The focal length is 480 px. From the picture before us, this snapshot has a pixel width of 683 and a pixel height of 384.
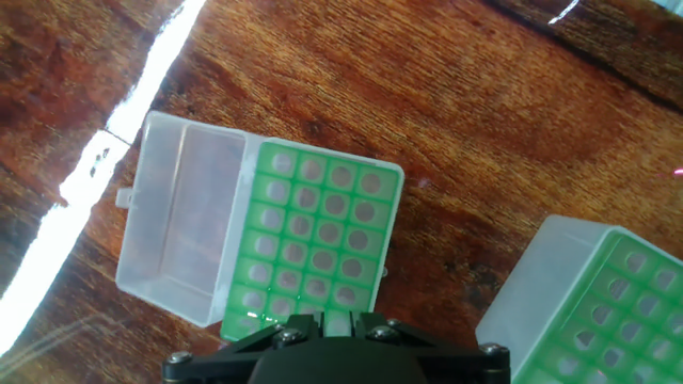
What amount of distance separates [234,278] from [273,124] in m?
0.172

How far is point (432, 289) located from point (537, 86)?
185 mm

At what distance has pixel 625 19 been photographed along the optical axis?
0.377m

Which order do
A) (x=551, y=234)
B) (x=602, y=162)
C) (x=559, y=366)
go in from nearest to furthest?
(x=559, y=366) → (x=551, y=234) → (x=602, y=162)

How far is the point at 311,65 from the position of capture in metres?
0.409

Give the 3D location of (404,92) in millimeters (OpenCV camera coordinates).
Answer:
(50, -79, 400)

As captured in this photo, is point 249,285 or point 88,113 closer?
point 249,285

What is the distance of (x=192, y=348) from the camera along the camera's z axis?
43.2cm

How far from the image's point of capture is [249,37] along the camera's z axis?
0.414 meters

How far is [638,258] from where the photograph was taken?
0.258m

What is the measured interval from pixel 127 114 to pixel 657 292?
0.417m

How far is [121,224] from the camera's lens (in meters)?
0.436

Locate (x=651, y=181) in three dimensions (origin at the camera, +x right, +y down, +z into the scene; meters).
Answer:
(0.241, -0.005, 0.380)

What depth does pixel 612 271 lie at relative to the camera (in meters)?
0.261

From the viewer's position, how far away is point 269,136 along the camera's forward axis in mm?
413

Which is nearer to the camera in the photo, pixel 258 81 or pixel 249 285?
pixel 249 285

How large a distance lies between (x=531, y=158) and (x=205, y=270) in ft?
0.887

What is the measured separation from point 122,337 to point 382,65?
1.102 feet

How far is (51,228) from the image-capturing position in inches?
17.49

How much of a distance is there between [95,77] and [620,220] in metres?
0.461

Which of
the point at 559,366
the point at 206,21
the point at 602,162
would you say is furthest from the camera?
the point at 206,21

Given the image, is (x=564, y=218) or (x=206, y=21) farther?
(x=206, y=21)

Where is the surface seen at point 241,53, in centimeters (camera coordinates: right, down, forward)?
(-8.9, -11.5, 41.6)
